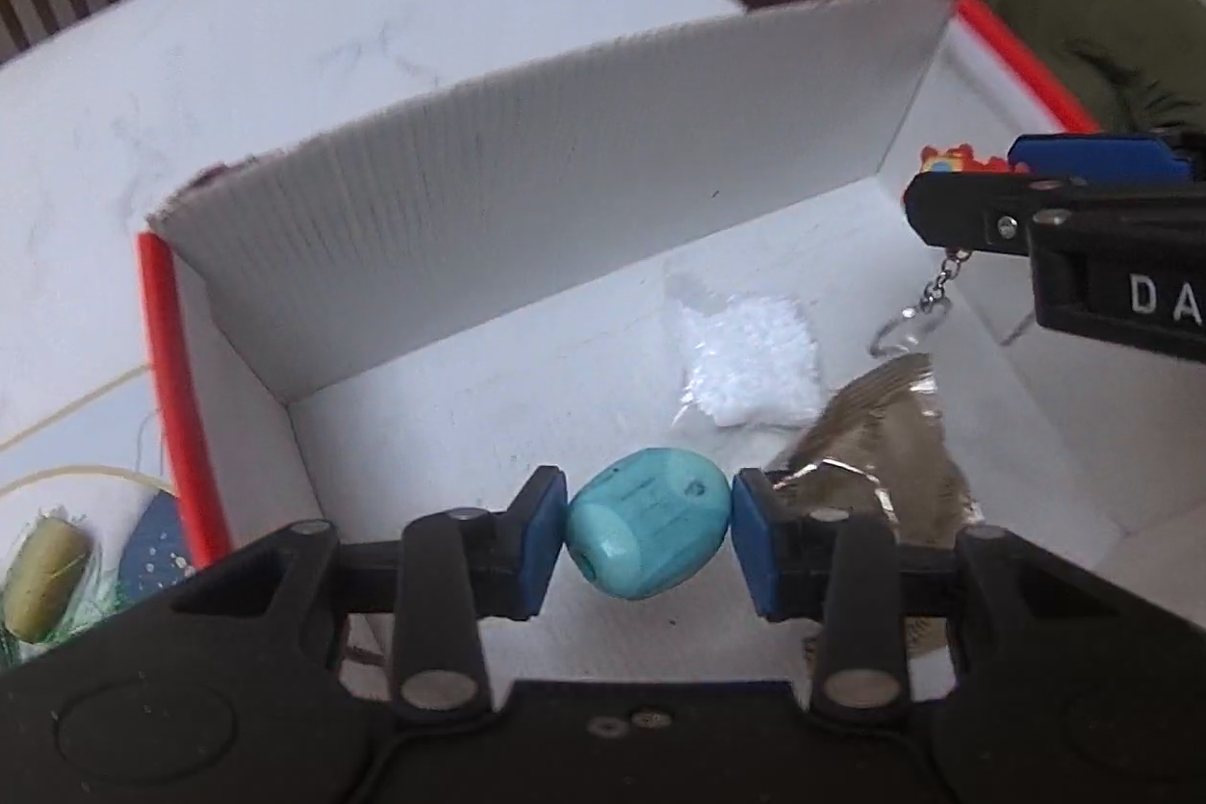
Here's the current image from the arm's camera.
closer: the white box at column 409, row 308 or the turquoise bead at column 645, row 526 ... the turquoise bead
